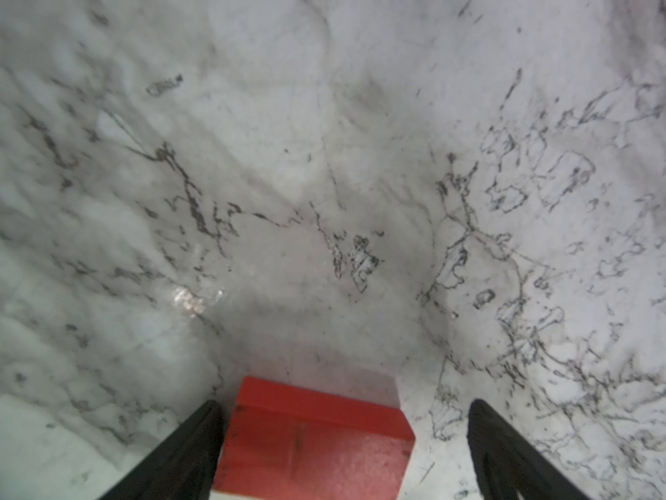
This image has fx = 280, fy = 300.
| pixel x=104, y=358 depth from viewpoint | 85 millimetres. |
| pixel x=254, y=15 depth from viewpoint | 77 millimetres. |
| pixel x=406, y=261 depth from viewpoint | 91 millimetres. |
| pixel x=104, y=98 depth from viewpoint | 76 millimetres. |
